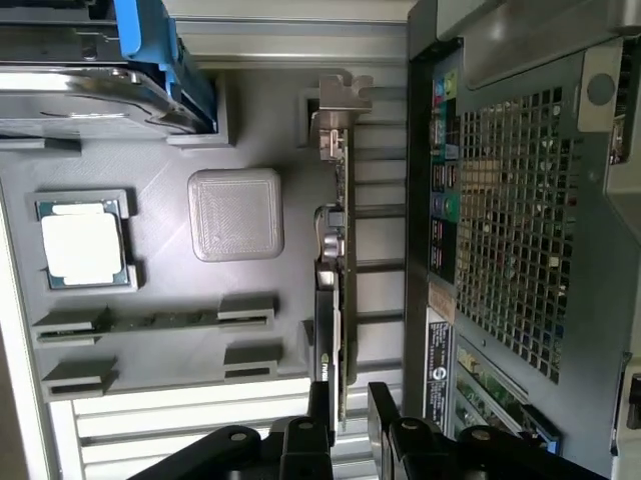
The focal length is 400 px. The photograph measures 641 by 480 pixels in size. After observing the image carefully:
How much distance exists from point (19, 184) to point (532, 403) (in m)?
0.304

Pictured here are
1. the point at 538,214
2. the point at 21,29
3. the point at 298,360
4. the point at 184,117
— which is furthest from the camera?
the point at 298,360

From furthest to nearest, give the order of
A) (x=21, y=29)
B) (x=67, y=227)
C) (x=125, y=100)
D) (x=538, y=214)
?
(x=67, y=227) > (x=538, y=214) > (x=125, y=100) > (x=21, y=29)

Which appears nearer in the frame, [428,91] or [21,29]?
[21,29]

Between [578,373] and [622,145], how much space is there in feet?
0.258

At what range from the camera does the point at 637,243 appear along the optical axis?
11.4 centimetres

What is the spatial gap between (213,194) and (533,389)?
0.149m

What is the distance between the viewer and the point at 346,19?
0.819 feet

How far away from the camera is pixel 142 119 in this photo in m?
0.162

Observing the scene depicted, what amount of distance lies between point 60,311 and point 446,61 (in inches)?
11.29

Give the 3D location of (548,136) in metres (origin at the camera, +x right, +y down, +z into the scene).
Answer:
(0.086, -0.041, 0.147)

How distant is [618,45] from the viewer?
11.5 cm

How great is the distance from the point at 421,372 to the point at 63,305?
0.250 m

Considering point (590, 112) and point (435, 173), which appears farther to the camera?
point (435, 173)

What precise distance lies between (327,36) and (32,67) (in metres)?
0.190

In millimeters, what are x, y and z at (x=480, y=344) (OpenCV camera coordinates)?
(83, 52, 203)

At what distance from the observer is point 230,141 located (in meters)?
0.244

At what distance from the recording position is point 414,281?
269mm

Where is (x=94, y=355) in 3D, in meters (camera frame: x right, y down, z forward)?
(-0.153, 0.075, 0.265)

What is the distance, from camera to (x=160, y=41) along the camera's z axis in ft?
0.338

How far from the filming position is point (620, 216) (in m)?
0.119

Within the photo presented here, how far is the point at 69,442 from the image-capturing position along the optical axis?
282 mm

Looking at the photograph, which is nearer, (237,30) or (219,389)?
(237,30)
